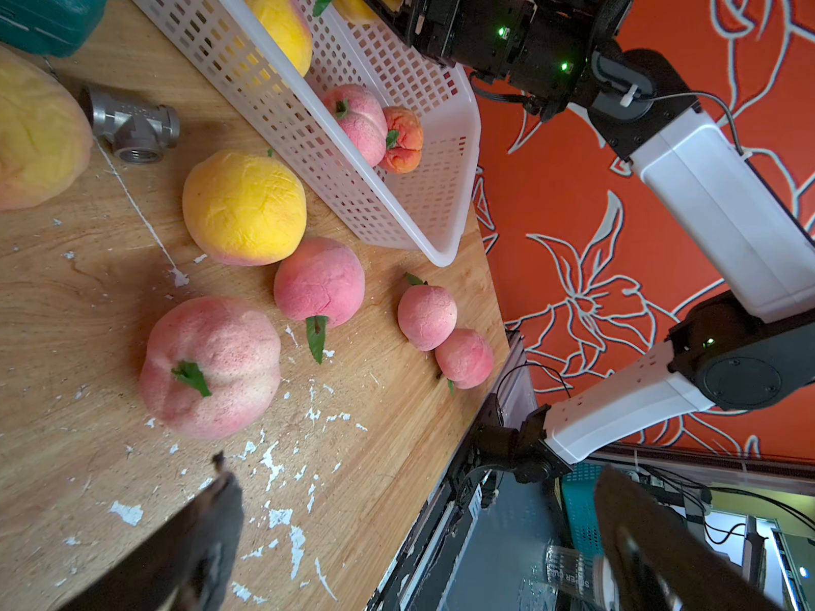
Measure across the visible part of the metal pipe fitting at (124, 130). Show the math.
Actual size: about 3.2 cm
Opposite edges: (118, 156), (133, 100)
Apparent size = sqrt((133 - 118)^2 + (156 - 100)^2) = 58 px
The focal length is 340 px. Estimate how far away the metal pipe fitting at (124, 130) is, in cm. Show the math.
Depth = focal length * actual size / apparent size = 340 * 3.2 / 58 = 18.8 cm
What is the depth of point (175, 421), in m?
0.186
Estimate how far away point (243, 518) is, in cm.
8.3
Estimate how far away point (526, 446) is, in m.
0.483
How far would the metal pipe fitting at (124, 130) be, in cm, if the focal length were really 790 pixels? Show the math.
Depth = focal length * actual size / apparent size = 790 * 3.2 / 58 = 43.6 cm
